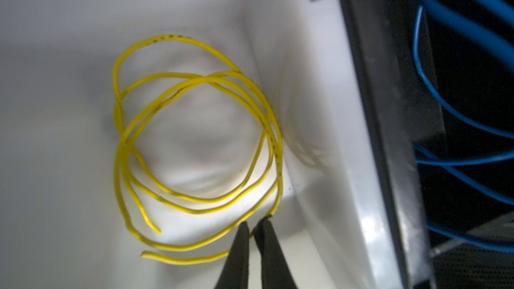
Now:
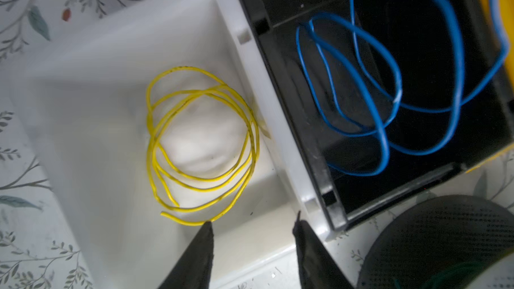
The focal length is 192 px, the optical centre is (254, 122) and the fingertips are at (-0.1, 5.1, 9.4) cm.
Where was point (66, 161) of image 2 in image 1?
out of view
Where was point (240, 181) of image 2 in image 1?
[256, 206]
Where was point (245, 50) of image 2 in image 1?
[316, 13]
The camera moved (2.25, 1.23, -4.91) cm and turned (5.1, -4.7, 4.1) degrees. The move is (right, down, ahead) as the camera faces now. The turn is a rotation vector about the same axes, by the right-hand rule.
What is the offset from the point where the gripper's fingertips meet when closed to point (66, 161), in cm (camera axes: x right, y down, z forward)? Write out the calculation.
Match in image 1: out of view, so can't triangulate
Depth ≈ 9.8 cm
Right of the camera ≈ -9.6 cm
Down from the camera ≈ 1.8 cm
From the fingertips = (right, down, depth) − fingertips = (-9.6, 1.8, 9.8) − (-0.1, 5.1, 9.4) = (-9.5, -3.3, 0.4) cm
Between the fingers? no
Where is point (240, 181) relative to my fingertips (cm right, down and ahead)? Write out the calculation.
Match in image 1: (256, 206)
Lens distortion: small
With the camera's turn undone = (256, 206) rotated by (-5.1, 4.7, -4.1) degrees = (279, 227)
Shift in y = 227 − 181 = 46 px
Pixels from centre = 227 − 122 = 105 px
Depth = (focal length × move down − pixels from centre × move ahead) / shift = (192 × 1.23 − 105 × (-4.91)) / 46 = (236.16 − (-515.55)) / 46 = 751.71 / 46 = 16.3 cm
Right of the camera ≈ -1.2 cm
Down from the camera ≈ 4.6 cm
From the fingertips = (right, down, depth) − fingertips = (-1.2, 4.6, 16.3) − (-0.1, 5.1, 9.4) = (-1.1, -0.5, 6.9) cm
Between the fingers? no
